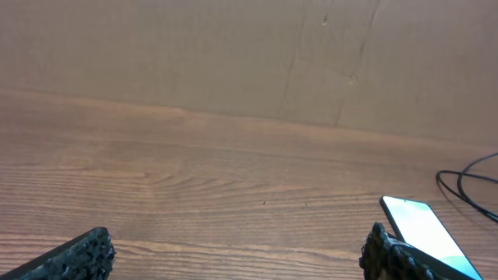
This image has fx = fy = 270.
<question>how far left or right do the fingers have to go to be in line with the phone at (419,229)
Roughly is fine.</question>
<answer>Close to 24 cm to the right.</answer>
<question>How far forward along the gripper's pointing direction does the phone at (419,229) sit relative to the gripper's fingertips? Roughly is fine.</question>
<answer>Approximately 21 cm.</answer>
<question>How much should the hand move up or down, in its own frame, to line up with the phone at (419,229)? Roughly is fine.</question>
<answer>It's 19 cm down in the gripper's frame.</answer>
